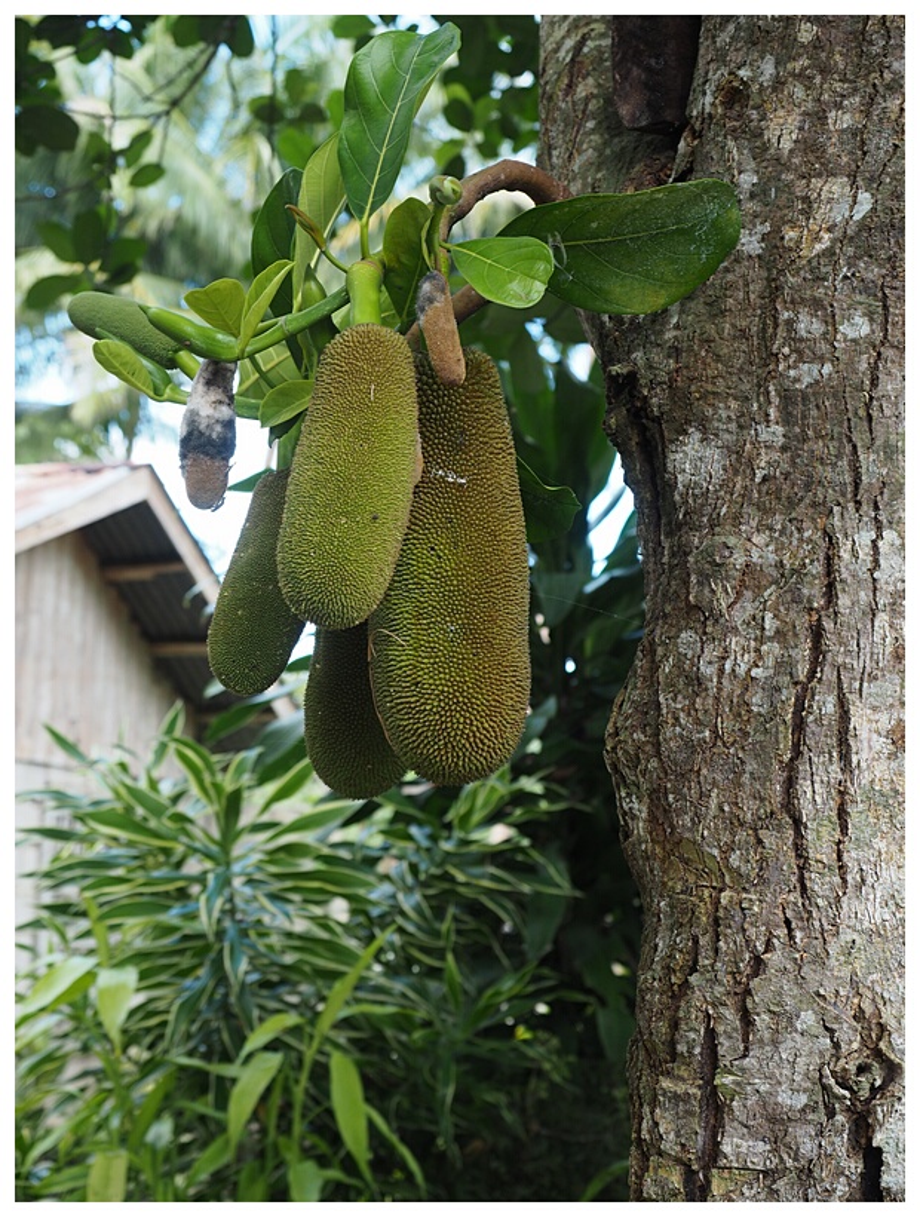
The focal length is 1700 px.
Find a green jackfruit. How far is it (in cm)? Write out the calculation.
Position in the image: (457, 591)
Endpoints: (445, 784), (472, 351)
Size in the image = √((472 − 445)² + (784 − 351)²) = 434 px
Physical size ≈ 41.3 cm
Distance = focal length × physical size ÷ size in the image = 1700 × 41.3 ÷ 434 = 161.8 cm
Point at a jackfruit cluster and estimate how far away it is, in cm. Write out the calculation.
Position in the image: (392, 570)
Endpoints: (388, 330), (388, 788)
Size in the image = 788 − 330 = 458 px
Physical size ≈ 43.7 cm
Distance = focal length × physical size ÷ size in the image = 1700 × 43.7 ÷ 458 = 162.2 cm
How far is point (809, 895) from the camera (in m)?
1.728
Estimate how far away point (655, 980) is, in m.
1.802
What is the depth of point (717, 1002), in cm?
173.7
